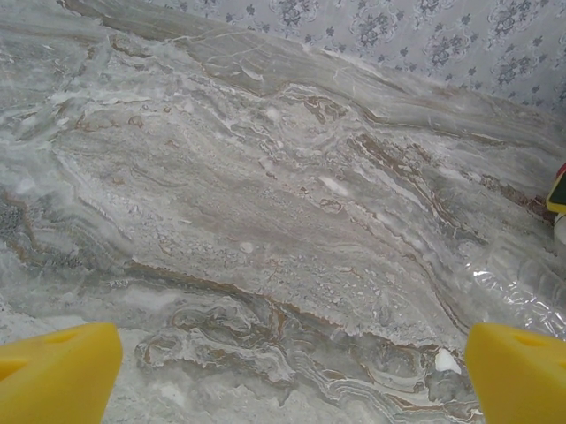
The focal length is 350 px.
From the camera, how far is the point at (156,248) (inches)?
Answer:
Maybe 10.3 inches.
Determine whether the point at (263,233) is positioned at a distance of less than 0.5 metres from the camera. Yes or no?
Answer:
yes
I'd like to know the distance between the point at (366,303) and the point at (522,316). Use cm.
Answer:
Best guess: 15.1 centimetres.
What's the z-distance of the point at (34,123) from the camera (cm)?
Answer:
The camera is 30.0 centimetres from the point at (34,123).
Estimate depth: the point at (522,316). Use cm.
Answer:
Its depth is about 30.7 centimetres.
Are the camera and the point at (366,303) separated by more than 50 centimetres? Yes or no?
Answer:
no
